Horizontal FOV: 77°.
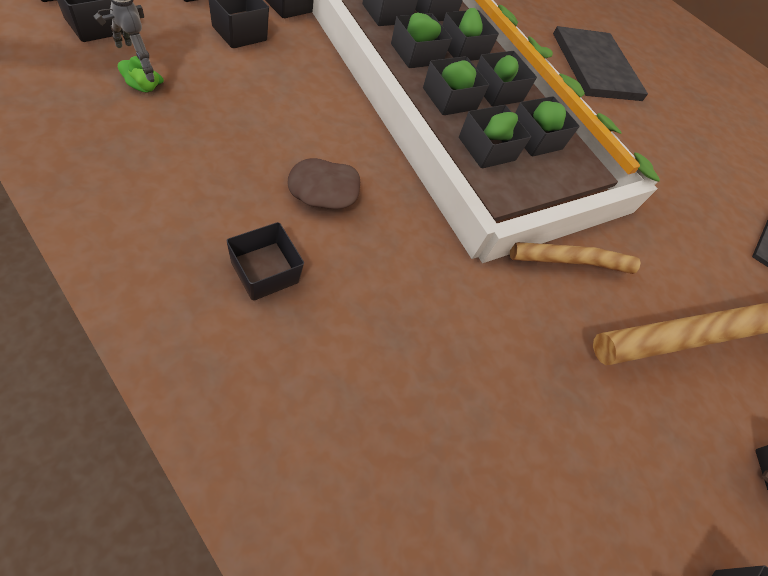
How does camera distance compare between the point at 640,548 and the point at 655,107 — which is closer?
the point at 640,548

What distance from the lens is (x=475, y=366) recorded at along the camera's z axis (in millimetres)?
1314

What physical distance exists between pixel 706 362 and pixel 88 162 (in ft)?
6.333

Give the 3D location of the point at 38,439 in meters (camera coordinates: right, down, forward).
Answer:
(-1.204, 0.528, 1.693)

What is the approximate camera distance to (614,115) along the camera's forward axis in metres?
2.083

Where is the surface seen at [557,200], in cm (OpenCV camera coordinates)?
(57.5, -29.0, 160.8)

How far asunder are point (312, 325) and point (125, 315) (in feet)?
1.486

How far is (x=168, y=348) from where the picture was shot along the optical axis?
3.820 feet

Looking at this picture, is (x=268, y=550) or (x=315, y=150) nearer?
(x=268, y=550)

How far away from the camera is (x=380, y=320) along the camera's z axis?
132.6 centimetres

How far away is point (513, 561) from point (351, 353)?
602 mm

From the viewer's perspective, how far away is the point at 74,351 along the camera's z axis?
187.0 cm

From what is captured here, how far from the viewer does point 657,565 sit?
1144mm

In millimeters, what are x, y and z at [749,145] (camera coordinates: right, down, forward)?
(1647, -642, 2188)

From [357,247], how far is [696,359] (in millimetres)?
1091

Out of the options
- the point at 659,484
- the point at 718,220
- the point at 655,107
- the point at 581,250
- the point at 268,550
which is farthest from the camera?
the point at 655,107

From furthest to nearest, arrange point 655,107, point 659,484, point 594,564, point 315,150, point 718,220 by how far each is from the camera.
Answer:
point 655,107 > point 718,220 > point 315,150 > point 659,484 > point 594,564

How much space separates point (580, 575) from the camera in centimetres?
109.6

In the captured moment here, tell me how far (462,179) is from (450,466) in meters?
0.832

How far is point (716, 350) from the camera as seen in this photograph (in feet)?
4.999

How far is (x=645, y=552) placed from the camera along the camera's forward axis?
3.784 feet

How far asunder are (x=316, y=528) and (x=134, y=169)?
1102mm
